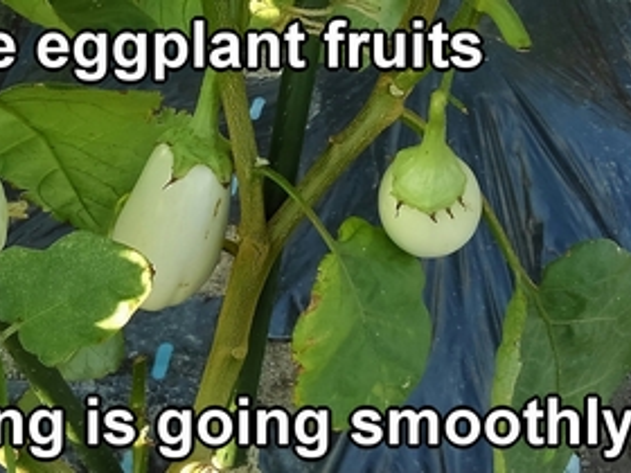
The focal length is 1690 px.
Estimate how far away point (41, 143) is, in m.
0.804
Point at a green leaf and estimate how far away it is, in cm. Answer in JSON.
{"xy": [57, 143], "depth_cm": 80.0}
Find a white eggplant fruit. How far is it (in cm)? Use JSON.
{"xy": [174, 226], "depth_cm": 75.2}
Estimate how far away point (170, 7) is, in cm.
80.8
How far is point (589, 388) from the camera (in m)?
0.803
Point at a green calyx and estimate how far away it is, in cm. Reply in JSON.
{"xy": [429, 167], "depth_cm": 72.0}
